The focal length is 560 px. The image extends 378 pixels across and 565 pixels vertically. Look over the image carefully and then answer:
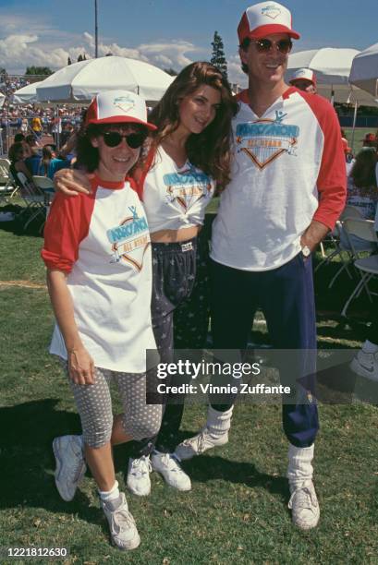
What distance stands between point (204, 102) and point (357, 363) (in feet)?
8.92

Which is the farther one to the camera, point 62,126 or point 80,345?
point 62,126

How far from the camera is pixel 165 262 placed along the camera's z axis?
8.70 feet

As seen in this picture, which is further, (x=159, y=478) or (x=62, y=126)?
(x=62, y=126)

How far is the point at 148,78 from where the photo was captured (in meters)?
10.9

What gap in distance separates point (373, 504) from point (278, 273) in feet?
4.33

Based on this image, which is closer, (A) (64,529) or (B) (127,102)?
(B) (127,102)

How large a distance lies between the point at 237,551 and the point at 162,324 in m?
1.09

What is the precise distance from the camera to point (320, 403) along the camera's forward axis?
3.99 m

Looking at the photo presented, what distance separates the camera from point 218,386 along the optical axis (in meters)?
3.23

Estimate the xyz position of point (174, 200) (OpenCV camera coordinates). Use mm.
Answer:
(-68, -374, 2580)

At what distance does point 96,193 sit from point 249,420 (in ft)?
6.98

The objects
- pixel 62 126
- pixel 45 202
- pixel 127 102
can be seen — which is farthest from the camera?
pixel 62 126

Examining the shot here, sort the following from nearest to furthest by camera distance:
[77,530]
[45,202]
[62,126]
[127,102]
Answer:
[127,102] → [77,530] → [45,202] → [62,126]

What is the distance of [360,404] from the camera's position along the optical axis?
398 cm

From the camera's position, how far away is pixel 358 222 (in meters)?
5.59

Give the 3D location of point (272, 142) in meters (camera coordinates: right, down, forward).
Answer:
(0.37, -0.63, 2.54)

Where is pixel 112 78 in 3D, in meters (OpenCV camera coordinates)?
(-1.46, -3.88, 10.71)

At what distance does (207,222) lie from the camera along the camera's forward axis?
11.7ft

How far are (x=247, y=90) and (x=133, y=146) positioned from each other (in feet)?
2.65

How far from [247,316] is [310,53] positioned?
35.4 ft

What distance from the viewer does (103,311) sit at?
7.63ft

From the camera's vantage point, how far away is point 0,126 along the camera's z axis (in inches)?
851
